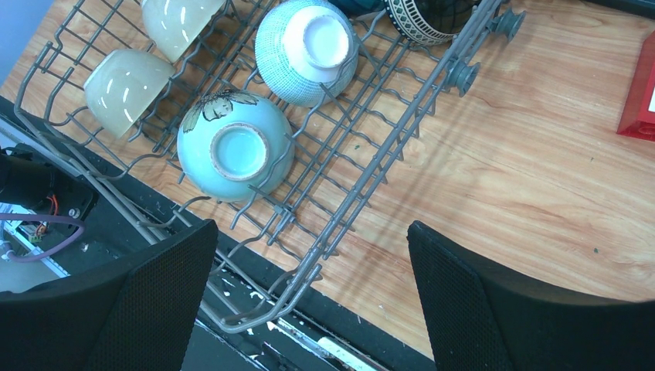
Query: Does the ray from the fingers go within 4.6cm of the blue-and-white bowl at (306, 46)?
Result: yes
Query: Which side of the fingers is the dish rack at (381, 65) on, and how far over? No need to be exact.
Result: right by 7cm
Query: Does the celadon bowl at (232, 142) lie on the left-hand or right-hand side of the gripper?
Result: left
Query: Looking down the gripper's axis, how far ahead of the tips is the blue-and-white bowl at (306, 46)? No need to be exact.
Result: 21cm
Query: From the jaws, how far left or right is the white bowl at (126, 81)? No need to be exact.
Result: left by 22cm
